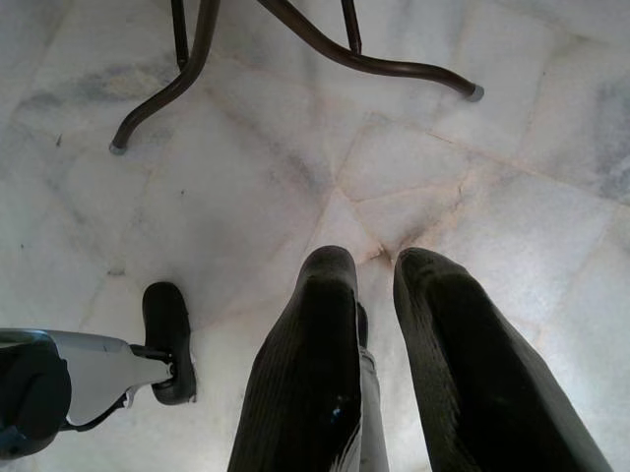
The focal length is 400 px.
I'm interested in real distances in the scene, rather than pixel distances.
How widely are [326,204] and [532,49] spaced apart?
0.435 m

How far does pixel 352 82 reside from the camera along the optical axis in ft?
2.265

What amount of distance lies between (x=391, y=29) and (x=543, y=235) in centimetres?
43.3

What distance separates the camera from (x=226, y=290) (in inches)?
26.33

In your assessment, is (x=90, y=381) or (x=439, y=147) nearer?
(x=90, y=381)

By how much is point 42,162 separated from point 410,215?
67.8 centimetres

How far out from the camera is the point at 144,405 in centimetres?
66.1

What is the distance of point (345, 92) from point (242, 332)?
445mm

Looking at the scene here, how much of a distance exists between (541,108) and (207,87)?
1.891 ft

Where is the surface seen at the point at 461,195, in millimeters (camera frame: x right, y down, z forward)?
(236, -60, 645)

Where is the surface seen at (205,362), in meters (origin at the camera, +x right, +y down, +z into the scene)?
(-0.184, 0.217, 0.659)

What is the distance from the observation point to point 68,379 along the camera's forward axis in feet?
1.185

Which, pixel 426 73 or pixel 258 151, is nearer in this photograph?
pixel 426 73

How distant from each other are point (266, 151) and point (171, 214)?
0.653 feet

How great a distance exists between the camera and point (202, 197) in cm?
69.2

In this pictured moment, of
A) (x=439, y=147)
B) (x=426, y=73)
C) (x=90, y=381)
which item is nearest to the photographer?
(x=90, y=381)

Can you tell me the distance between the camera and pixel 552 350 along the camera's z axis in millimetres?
602

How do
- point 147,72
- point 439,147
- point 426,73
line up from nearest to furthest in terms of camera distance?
point 426,73 < point 439,147 < point 147,72

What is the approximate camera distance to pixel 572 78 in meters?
0.653

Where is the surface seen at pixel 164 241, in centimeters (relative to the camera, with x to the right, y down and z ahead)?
(-26.3, 1.6, 69.0)

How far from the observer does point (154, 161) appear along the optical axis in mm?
710

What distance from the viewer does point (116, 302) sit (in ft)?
2.257
